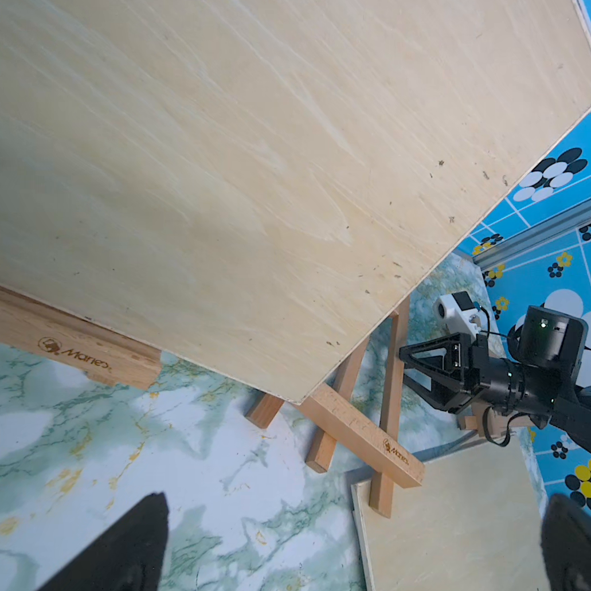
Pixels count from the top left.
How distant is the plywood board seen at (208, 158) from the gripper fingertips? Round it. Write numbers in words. seventeen centimetres
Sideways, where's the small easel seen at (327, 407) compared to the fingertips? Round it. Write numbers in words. two centimetres to the left
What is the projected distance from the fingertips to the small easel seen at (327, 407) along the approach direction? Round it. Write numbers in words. twenty centimetres
